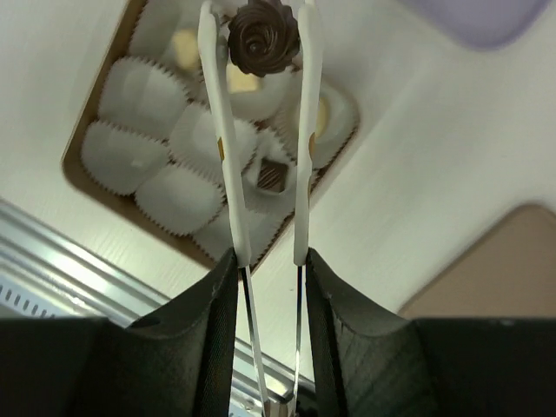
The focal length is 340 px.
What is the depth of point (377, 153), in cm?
30.4
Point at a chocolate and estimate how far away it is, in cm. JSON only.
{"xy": [273, 174], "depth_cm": 30.0}
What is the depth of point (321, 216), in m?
0.33
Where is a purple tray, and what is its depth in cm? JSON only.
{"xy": [479, 23], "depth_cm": 26.0}
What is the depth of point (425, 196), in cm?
31.4
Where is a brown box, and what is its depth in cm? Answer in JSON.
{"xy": [124, 206], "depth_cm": 30.0}
